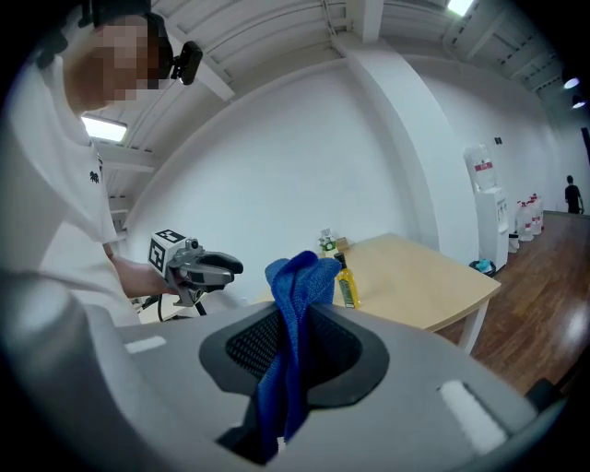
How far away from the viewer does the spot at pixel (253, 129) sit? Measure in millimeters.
1210 mm
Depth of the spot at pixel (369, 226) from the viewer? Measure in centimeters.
114.8 cm
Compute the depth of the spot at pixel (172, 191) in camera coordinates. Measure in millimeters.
1543 mm
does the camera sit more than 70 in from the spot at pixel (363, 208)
no
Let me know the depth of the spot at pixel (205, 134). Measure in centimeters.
132.2 cm
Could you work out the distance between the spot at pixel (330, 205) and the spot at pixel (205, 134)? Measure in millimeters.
1740 mm
